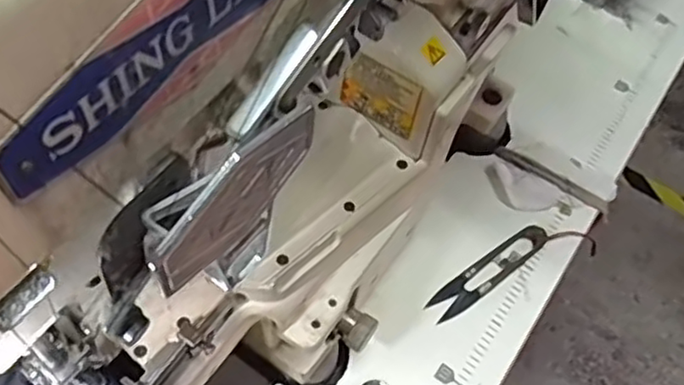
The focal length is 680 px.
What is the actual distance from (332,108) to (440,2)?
0.079 metres

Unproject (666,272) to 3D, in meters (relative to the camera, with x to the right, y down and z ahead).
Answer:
(0.694, 0.171, 1.455)

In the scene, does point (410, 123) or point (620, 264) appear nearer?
point (410, 123)

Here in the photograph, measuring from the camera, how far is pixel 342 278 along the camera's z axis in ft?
1.207

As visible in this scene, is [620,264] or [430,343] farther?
[620,264]

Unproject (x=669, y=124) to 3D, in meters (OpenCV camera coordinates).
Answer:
(0.890, -0.185, 1.846)

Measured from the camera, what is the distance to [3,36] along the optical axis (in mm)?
115

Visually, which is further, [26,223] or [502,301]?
[502,301]

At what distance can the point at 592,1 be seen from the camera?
0.649 meters

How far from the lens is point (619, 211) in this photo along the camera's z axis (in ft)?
4.971

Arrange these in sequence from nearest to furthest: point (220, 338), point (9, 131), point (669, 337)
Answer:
1. point (9, 131)
2. point (220, 338)
3. point (669, 337)

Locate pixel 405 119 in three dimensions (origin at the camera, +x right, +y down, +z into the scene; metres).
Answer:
(0.032, -0.037, 0.344)

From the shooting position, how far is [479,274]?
46.8 cm

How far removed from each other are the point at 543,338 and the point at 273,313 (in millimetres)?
1105

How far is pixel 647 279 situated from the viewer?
56.57 inches

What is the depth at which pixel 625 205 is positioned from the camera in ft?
5.089

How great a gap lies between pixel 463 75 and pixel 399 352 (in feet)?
0.613

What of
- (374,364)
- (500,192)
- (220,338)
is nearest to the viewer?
(220,338)

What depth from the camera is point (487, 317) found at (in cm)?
45.3

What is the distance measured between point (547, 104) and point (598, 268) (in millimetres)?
901

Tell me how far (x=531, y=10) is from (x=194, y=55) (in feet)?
0.881

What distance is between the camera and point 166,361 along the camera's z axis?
0.980 feet

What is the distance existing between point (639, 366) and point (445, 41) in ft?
3.899
